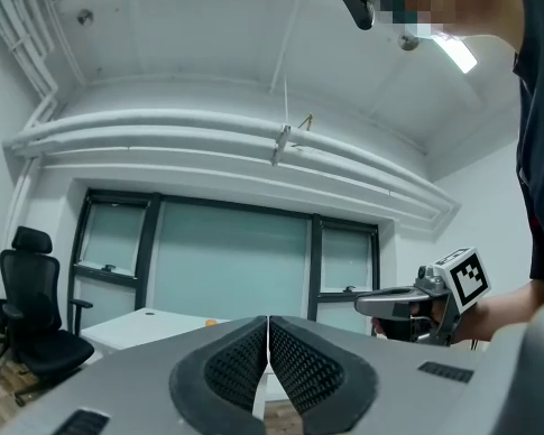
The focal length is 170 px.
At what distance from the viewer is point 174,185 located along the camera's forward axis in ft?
4.55

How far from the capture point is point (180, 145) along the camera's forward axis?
1.18m

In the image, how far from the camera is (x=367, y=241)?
2.06 metres

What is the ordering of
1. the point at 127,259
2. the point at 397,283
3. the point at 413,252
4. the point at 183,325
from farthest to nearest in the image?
1. the point at 413,252
2. the point at 397,283
3. the point at 127,259
4. the point at 183,325

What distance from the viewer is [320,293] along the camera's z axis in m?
1.65

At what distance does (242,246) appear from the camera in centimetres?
168.5

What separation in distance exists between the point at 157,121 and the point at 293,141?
0.94 m

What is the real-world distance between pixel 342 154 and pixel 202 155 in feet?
3.77

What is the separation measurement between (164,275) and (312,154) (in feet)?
5.77

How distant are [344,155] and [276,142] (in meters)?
0.53

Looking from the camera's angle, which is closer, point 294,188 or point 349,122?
point 294,188

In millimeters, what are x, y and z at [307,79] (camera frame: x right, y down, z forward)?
(434, -1670, 1731)

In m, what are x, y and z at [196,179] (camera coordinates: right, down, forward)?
(-0.659, -0.340, 1.410)

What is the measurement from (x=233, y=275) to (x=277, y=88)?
7.192 feet

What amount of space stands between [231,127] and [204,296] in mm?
1477

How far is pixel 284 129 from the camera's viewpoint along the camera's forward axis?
103.8 centimetres

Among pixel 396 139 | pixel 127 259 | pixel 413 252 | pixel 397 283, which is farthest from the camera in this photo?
pixel 396 139

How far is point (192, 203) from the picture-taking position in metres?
1.65

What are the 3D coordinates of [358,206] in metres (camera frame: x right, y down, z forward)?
(0.944, -0.127, 1.749)

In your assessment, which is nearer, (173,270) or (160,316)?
(160,316)

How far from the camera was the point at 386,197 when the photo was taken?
5.902 feet

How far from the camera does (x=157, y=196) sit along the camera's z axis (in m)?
1.53

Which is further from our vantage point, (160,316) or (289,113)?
(289,113)
